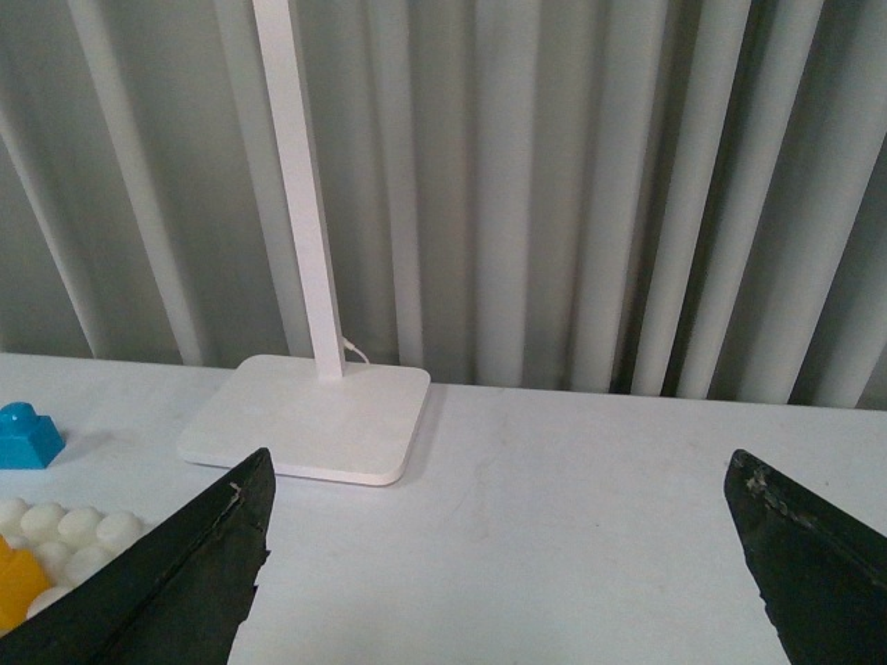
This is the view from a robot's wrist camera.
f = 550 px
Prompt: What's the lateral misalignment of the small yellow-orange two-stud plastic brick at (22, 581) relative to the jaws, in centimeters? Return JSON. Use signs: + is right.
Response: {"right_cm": -25.9}

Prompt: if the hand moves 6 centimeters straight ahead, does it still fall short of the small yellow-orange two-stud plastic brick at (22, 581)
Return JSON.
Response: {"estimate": true}

